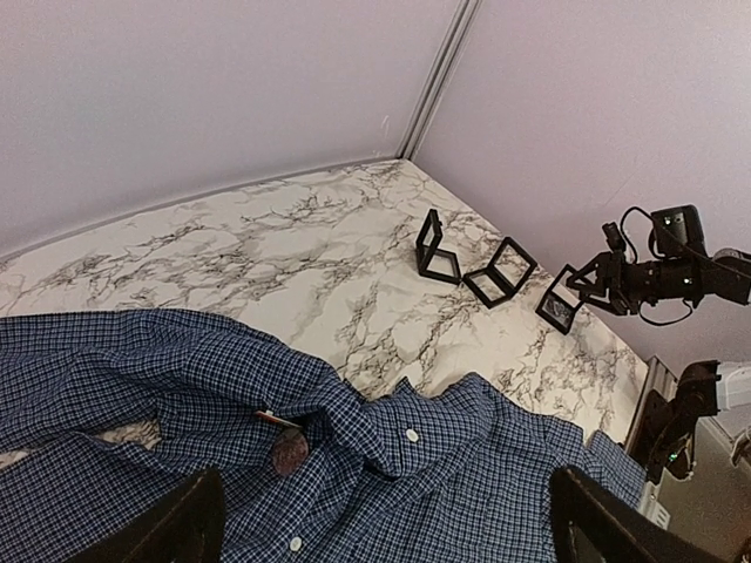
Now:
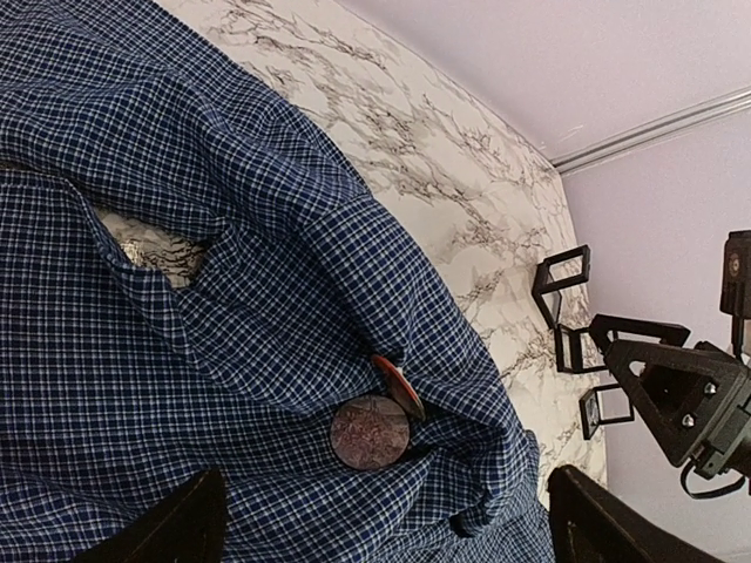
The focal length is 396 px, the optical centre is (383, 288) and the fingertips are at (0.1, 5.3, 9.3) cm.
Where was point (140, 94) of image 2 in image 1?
[76, 371]
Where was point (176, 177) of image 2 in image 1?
[120, 395]
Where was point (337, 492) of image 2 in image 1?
[274, 493]
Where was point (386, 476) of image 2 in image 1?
[299, 471]
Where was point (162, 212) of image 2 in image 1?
[125, 415]
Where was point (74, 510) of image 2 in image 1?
out of view
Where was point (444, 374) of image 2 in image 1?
[297, 397]
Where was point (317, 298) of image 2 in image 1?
[216, 402]
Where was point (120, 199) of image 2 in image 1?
[103, 423]
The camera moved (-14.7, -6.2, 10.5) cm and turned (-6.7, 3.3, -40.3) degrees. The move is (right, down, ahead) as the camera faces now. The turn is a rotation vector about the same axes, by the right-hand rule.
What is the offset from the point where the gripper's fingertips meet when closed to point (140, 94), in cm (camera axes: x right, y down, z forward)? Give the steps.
In image 1: (76, 371)
Lens distortion: too large to triangulate
Estimated depth ≈ 15.6 cm
Right of the camera ≈ -12.2 cm
Down from the camera ≈ -9.7 cm
From the fingertips = (right, down, depth) − fingertips = (-12.2, -9.7, 15.6) − (0.1, 5.3, 9.3) = (-12.3, -15.0, 6.3) cm
Between the fingers? no
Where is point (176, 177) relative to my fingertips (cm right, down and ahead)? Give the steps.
In image 1: (120, 395)
Lens distortion: too large to triangulate
Estimated depth ≈ 18.4 cm
Right of the camera ≈ -10.9 cm
Down from the camera ≈ -5.9 cm
From the fingertips = (right, down, depth) − fingertips = (-10.9, -5.9, 18.4) − (0.1, 5.3, 9.3) = (-11.0, -11.2, 9.1) cm
Between the fingers? no
